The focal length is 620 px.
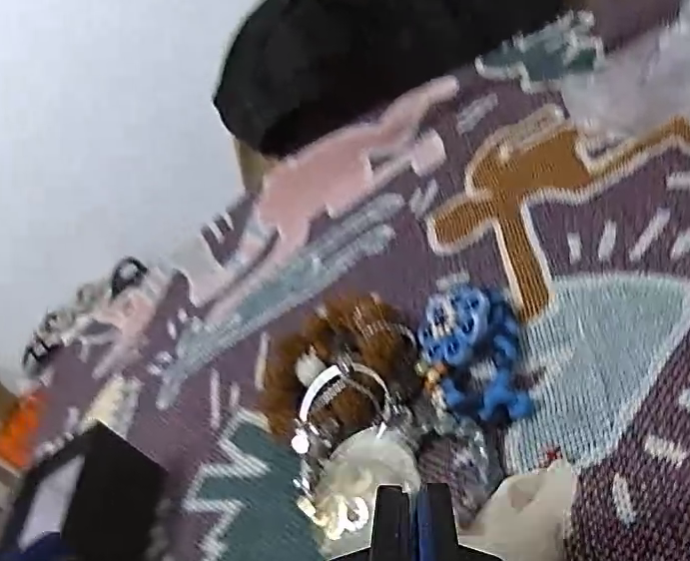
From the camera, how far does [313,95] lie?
0.67m

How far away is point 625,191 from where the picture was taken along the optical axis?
0.29m

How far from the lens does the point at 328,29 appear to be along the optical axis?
673 millimetres

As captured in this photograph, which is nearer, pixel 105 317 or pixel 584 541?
pixel 584 541

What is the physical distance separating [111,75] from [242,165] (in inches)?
47.67

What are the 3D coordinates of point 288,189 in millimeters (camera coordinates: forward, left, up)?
(548, 51, 82)

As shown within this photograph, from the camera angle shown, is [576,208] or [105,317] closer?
[576,208]

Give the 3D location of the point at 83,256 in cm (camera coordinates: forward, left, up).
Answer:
(205.7, 93.2, 10.4)

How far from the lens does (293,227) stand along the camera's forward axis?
52.2 cm

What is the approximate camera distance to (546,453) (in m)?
0.21

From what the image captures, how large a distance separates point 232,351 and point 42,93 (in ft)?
5.56

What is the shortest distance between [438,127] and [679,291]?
0.30 meters

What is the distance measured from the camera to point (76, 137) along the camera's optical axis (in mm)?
1807

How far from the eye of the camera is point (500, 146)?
394mm

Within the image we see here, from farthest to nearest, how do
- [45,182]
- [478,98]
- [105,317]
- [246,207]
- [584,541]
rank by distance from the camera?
[45,182], [105,317], [246,207], [478,98], [584,541]

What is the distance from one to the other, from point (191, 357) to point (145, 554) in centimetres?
18.0

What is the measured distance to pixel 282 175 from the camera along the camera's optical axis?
558 millimetres

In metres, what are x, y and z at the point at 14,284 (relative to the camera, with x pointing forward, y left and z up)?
(2.125, 1.271, 0.013)

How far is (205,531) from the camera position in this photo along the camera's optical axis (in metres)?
0.31

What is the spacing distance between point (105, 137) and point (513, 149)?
1714 millimetres

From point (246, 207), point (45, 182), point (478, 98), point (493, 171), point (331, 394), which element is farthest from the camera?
point (45, 182)

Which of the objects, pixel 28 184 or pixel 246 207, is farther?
pixel 28 184

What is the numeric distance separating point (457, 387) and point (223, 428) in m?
0.17
